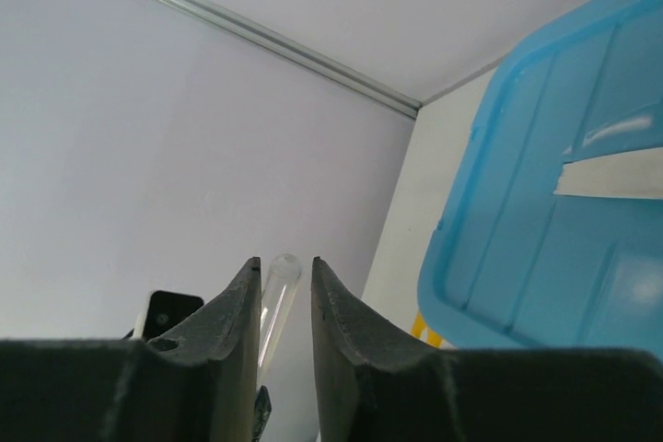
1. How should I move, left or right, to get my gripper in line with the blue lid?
Right.
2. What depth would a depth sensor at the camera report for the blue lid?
0.209 m.
